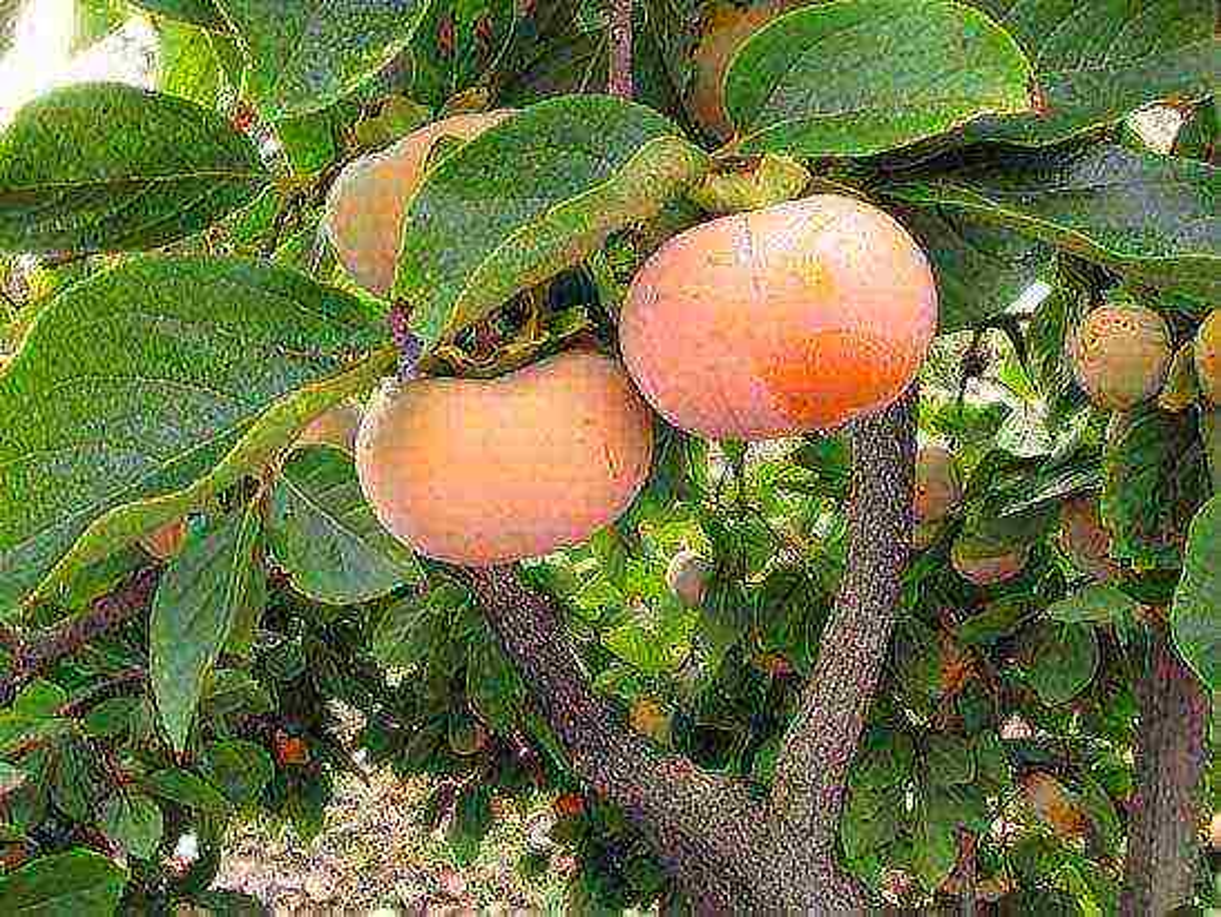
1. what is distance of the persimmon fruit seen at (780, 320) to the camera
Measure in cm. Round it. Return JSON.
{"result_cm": 58}
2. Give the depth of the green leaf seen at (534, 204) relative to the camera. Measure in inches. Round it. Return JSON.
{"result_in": 23}
